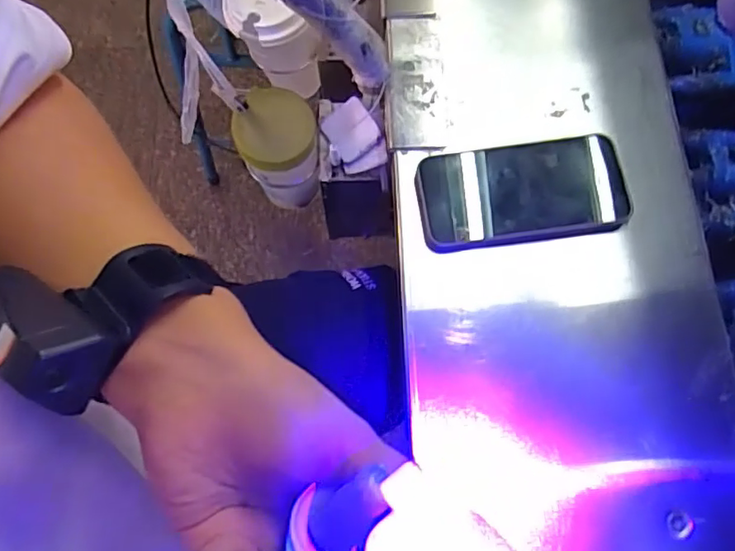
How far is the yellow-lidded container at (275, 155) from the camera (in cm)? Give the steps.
Endpoints: (278, 88), (278, 207)
Real span ≈ 11.8 cm
Span in pixels = 207 - 88 = 119 px
Focal length ≈ 560 px
Distance = focal length × real span / span in pixels = 560 × 11.8 / 119 = 55.5 cm
